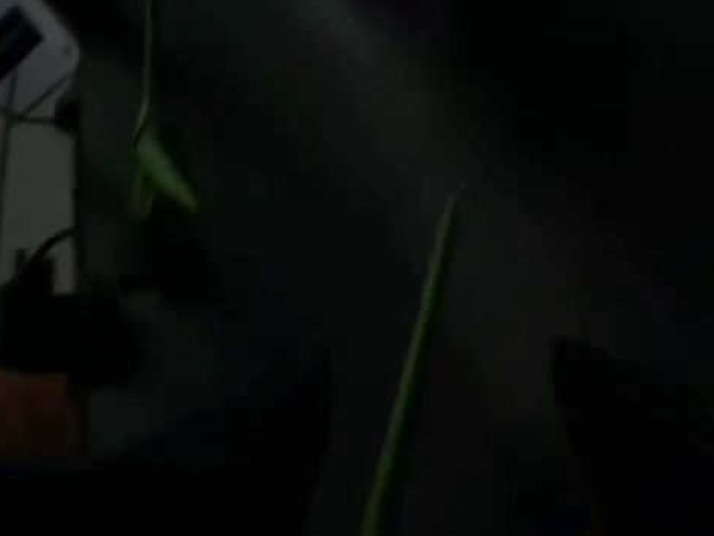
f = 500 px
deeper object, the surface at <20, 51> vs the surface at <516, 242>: the surface at <20, 51>
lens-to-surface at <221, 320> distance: 0.279 metres
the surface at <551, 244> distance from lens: 0.194 metres
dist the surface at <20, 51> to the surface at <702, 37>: 0.700 metres
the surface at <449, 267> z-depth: 0.215 metres
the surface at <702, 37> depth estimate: 0.188 metres
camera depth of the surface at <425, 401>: 0.201 metres
